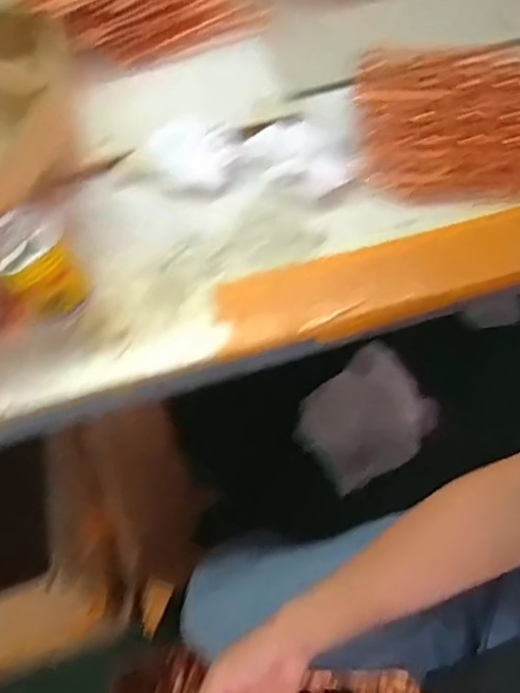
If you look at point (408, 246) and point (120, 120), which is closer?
point (408, 246)

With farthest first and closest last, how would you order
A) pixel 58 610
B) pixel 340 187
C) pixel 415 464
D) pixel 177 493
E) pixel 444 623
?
pixel 177 493, pixel 415 464, pixel 58 610, pixel 340 187, pixel 444 623

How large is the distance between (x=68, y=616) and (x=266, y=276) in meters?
0.505

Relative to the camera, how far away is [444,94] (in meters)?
0.595

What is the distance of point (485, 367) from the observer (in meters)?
1.010

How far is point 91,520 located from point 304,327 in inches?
16.44

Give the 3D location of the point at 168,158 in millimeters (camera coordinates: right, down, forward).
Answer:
(-91, -188, 603)

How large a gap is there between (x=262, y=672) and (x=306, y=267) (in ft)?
1.188

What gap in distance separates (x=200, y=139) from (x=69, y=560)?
20.61 inches

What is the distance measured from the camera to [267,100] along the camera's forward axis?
0.657m

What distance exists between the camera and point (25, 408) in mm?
549

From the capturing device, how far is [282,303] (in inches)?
21.32

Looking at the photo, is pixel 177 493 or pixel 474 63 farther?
pixel 177 493

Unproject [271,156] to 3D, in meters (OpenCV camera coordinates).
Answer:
(0.012, -0.197, 0.616)

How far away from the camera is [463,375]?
1027 mm

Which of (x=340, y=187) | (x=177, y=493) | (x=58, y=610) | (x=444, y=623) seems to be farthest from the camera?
(x=177, y=493)

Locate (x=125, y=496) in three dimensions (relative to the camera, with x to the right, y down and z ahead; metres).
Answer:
(-0.260, 0.291, 1.191)

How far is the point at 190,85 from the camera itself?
25.48 inches

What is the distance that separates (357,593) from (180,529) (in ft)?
2.592

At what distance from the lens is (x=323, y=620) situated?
0.514 m

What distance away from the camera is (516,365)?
99.5cm

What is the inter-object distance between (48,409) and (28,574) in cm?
32.6

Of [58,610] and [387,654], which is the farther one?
[58,610]
